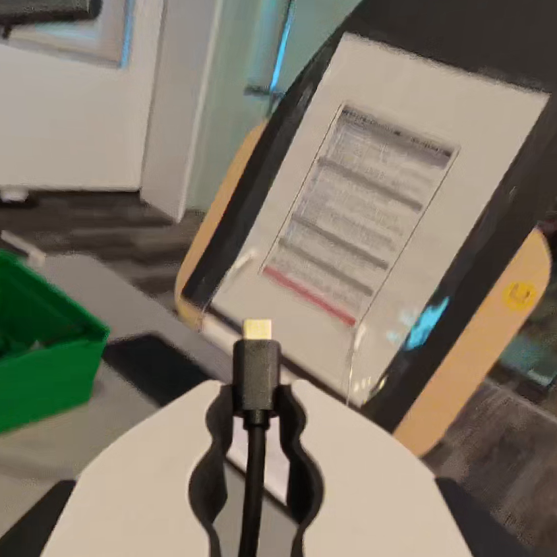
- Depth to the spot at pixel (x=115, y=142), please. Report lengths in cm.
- 368.3 cm
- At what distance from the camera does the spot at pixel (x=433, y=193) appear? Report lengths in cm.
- 49.7 cm
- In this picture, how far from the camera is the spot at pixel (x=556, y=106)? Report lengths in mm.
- 457 mm
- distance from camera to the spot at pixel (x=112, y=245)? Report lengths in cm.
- 302.7 cm
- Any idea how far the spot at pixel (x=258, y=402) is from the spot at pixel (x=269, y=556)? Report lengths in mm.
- 413 mm
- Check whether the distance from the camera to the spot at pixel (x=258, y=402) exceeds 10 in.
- no
